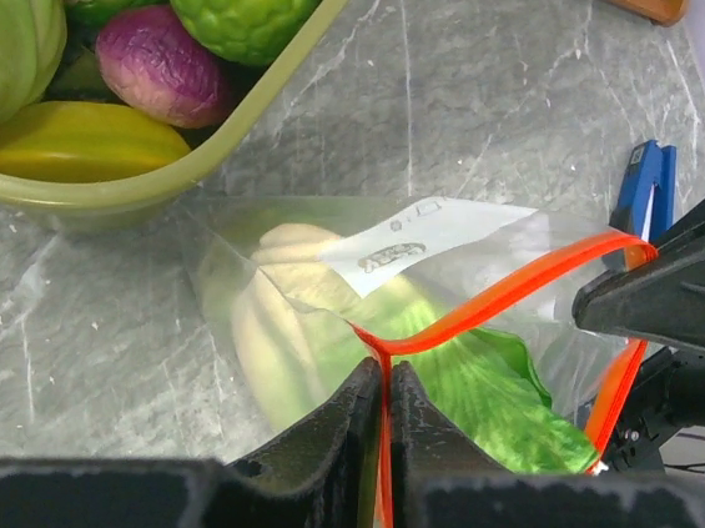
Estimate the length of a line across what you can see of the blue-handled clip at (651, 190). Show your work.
Actual size: about 5.4 cm
Edge pixels: (623, 181), (674, 198)
Apparent size = sqrt((674 - 623)^2 + (198 - 181)^2) = 54 px
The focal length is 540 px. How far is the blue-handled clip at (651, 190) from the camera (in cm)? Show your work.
Distance from the camera = focal length * actual size / apparent size = 540 * 5.4 / 54 = 54.0 cm
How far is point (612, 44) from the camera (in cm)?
57.2
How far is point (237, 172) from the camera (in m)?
0.37
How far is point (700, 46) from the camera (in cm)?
68.6
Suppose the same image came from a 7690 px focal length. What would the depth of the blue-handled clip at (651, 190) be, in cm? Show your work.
Distance from the camera = focal length * actual size / apparent size = 7690 * 5.4 / 54 = 769.0 cm
